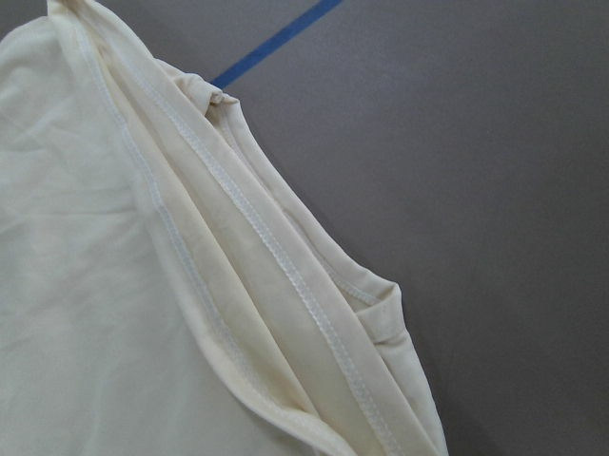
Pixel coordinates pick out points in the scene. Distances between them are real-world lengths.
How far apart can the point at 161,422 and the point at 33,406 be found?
85 millimetres

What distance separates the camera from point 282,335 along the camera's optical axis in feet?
0.690

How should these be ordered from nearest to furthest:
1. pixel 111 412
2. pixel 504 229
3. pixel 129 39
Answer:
pixel 504 229 < pixel 111 412 < pixel 129 39

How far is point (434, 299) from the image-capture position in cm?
22.4

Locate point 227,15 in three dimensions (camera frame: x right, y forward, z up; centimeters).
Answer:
(-5.1, 28.8, 13.9)

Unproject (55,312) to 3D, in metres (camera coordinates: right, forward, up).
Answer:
(-0.151, 0.265, -0.052)

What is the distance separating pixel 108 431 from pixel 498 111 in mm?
274

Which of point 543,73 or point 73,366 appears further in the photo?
point 73,366

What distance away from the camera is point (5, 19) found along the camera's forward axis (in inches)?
13.41

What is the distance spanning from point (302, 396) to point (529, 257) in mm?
130

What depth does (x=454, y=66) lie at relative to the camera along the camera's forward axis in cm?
24.5

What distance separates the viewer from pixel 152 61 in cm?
25.8

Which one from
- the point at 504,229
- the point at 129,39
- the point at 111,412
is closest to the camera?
the point at 504,229

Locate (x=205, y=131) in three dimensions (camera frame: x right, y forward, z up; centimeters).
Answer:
(-5.5, 24.1, 5.2)

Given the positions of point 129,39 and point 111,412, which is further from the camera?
point 129,39

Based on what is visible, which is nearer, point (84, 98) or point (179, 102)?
point (179, 102)

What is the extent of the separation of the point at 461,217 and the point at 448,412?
0.097 meters

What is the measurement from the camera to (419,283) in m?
0.227

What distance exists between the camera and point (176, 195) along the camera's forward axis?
0.772 feet

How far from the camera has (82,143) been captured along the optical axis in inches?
10.94

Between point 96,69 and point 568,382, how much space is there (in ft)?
1.004

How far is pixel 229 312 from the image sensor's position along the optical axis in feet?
0.712

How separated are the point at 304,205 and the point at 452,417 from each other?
128 millimetres
